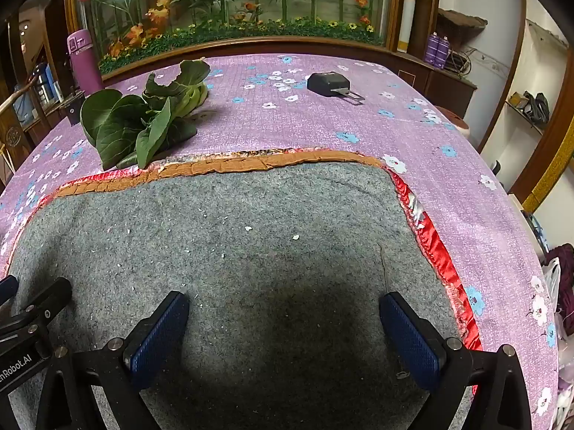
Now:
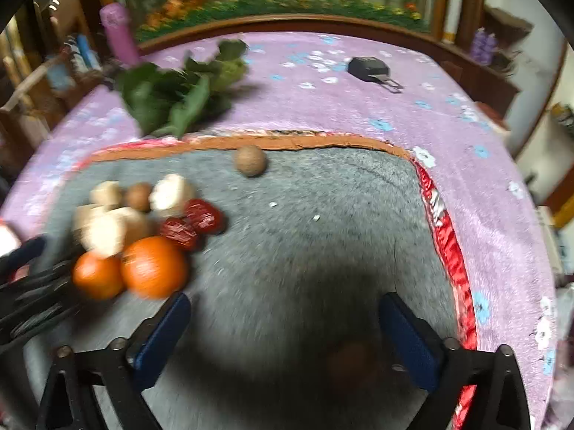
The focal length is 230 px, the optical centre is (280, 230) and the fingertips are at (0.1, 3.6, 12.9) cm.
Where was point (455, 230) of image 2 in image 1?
[437, 230]
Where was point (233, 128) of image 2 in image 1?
[199, 153]
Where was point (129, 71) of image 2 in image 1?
[93, 99]
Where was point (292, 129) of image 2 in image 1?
[259, 149]
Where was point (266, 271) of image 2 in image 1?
[250, 300]
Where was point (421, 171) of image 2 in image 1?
[395, 177]
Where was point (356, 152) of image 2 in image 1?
[327, 166]
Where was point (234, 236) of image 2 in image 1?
[211, 266]
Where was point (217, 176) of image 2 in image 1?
[186, 204]
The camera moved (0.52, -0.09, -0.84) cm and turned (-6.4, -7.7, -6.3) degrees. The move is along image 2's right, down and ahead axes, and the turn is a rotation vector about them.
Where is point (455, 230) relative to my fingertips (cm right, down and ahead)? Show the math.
In image 1: (437, 230)
Lens distortion: too large to triangulate
Estimated depth ~ 13.3 cm
Right of the camera ~ 12.9 cm
Down from the camera ~ -0.1 cm
Offset = (right, down, depth) - fingertips = (12.9, -0.1, 13.3) - (0.1, 3.6, 12.9) = (12.8, -3.7, 0.4) cm
If I closed now, would that point be between the fingertips? no
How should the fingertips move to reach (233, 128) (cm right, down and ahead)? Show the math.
In image 1: (199, 153)
Lens distortion: small
Corrected for the turn = (199, 153) rotated by (6.4, 7.7, 6.3) degrees = (240, 120)
Disparity in y = 120 - 128 = -8 px, too small to triangulate
Estimated depth ~ 18.7 cm
Right of the camera ~ -4.3 cm
Down from the camera ~ -9.1 cm
Offset = (right, down, depth) - fingertips = (-4.3, -9.1, 18.7) - (0.1, 3.6, 12.9) = (-4.4, -12.7, 5.8) cm
If I closed now, would that point be between the fingertips? no
